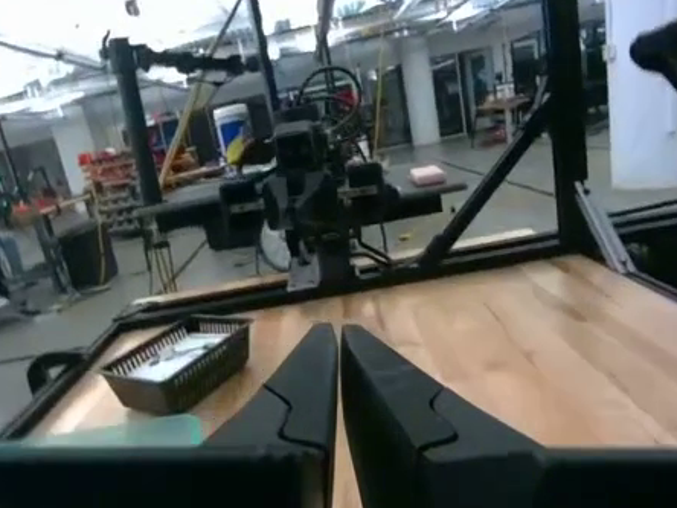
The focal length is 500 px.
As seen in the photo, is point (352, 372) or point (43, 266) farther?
point (43, 266)

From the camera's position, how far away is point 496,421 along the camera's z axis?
0.07m

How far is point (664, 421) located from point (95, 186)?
3793 millimetres

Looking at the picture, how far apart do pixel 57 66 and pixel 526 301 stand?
4.10 m

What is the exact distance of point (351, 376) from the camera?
0.288 feet

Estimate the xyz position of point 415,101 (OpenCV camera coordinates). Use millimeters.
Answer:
(630, -1271, 4203)

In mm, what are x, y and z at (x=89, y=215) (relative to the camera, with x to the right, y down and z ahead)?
(-1893, -290, 3580)

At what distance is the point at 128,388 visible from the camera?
21.25 inches

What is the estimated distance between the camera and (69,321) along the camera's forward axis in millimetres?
3034

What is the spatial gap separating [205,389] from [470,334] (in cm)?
31.9

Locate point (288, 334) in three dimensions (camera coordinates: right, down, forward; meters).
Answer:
(-0.070, 0.112, 0.680)

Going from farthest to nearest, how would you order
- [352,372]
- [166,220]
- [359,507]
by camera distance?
[166,220], [359,507], [352,372]

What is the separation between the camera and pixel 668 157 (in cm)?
301.2

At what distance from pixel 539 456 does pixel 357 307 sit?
0.70 m

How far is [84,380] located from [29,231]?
135.07 inches

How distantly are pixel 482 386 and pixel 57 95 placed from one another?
417.3 cm

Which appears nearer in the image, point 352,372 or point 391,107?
point 352,372

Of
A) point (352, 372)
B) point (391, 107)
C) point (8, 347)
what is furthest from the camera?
point (391, 107)

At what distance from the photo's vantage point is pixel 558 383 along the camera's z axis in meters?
0.49

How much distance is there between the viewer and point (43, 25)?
333.6 centimetres

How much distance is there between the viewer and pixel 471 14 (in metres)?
4.11

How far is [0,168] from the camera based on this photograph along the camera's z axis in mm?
3499

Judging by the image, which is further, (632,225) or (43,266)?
(43,266)
